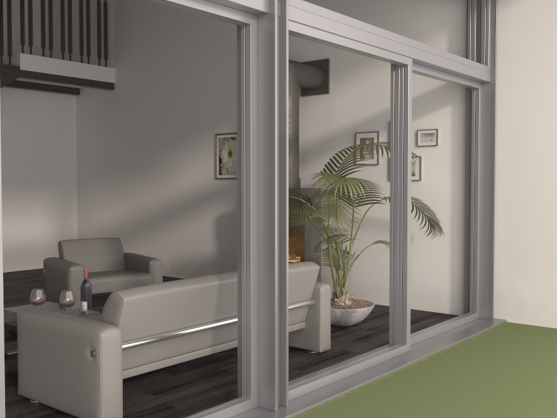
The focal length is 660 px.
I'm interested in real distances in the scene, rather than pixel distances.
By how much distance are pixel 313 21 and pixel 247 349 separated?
77.2 inches

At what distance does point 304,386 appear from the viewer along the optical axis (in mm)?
3942

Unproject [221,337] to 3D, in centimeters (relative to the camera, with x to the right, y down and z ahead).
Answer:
(-37, 83, 423)

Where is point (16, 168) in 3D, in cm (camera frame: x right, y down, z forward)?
(-385, -59, 963)

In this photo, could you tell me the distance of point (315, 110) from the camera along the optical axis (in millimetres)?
7445

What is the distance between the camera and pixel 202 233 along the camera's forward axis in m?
8.66

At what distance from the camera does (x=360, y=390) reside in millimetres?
4086

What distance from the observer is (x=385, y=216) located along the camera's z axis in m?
6.91

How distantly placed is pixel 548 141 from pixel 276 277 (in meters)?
3.42

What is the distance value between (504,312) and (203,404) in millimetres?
3445

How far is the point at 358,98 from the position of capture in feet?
23.2

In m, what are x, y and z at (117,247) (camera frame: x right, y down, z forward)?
(-1.71, 0.40, 6.94)

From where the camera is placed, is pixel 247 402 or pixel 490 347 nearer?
pixel 247 402

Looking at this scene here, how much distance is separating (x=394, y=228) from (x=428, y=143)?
1886 mm

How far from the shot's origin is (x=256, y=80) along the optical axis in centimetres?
366

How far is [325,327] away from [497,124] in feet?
8.76

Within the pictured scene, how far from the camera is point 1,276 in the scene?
2.45 metres

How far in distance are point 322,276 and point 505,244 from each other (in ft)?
7.01

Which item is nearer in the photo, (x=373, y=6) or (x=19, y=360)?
(x=19, y=360)

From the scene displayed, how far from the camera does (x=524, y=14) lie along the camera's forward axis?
19.5ft

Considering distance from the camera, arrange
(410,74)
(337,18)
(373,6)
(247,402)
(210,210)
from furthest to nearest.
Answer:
(210,210), (373,6), (410,74), (337,18), (247,402)

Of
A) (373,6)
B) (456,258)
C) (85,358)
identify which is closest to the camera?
(85,358)
